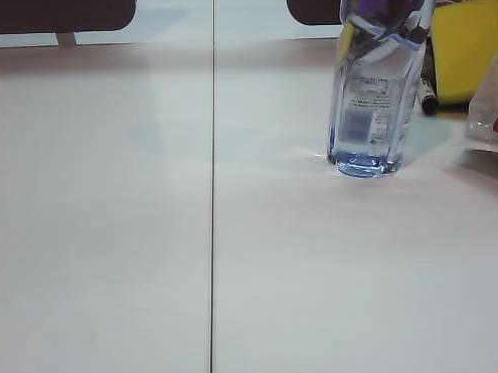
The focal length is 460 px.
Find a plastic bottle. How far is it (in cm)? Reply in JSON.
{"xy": [377, 80], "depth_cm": 32.6}
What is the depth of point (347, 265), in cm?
29.1
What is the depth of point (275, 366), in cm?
23.3
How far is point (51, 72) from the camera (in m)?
0.55
